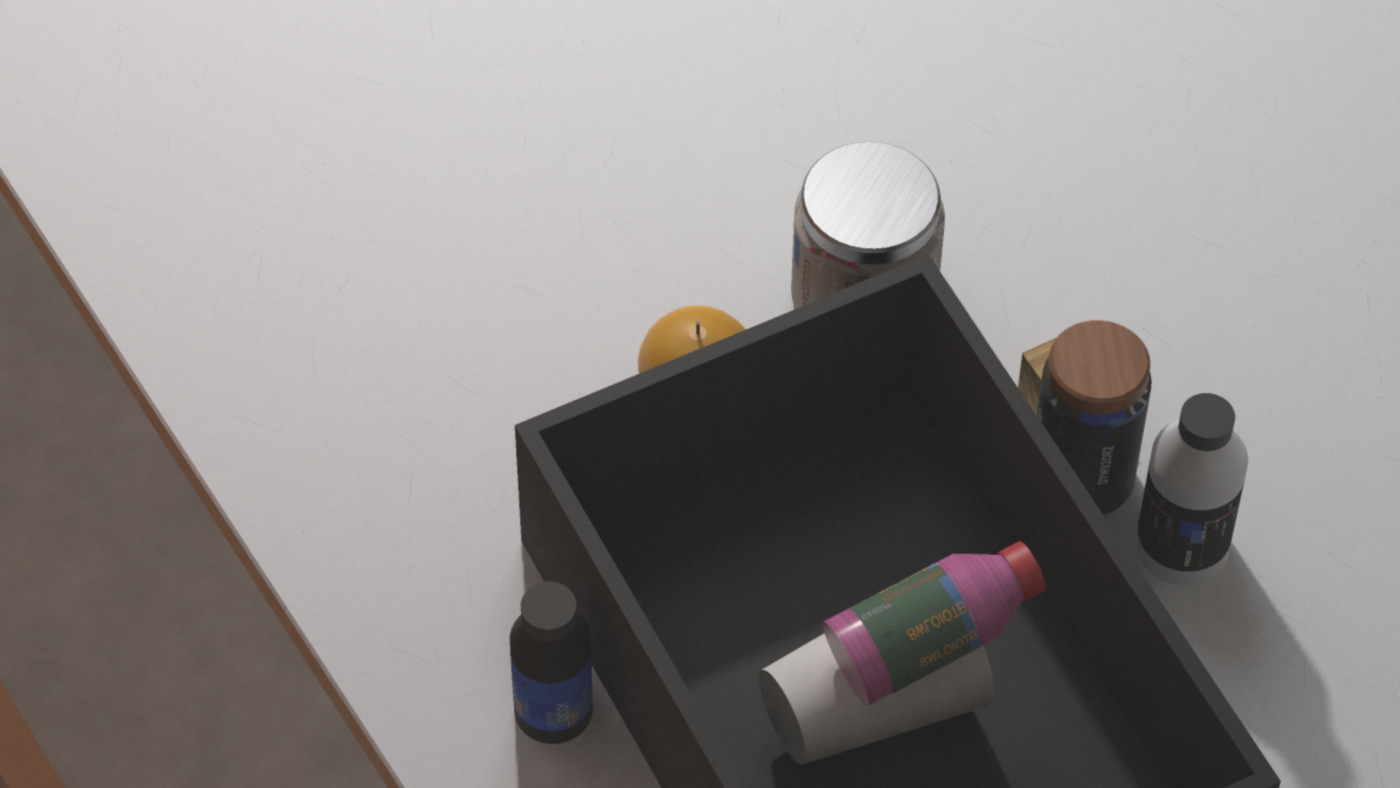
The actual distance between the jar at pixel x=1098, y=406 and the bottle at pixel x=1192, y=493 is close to 0.2 feet.
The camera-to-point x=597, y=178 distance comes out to 8.0 feet.
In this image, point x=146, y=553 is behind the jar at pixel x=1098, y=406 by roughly 2.7 feet.
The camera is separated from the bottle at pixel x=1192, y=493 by 7.2 feet.
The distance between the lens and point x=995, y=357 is 7.3 feet.
